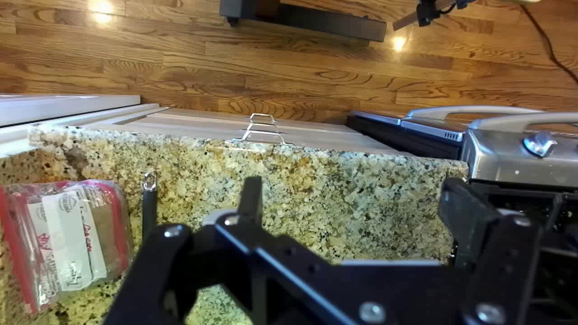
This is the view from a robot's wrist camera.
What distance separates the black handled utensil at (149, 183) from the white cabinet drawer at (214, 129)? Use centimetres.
26cm.
